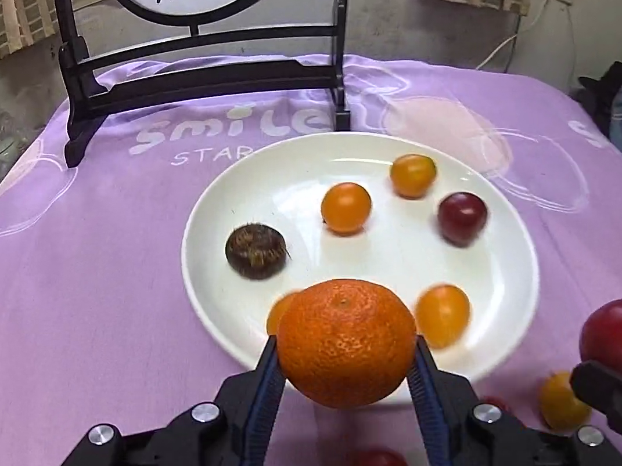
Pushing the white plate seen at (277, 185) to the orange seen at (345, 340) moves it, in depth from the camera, closer
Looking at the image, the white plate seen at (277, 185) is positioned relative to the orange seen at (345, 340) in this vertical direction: up.
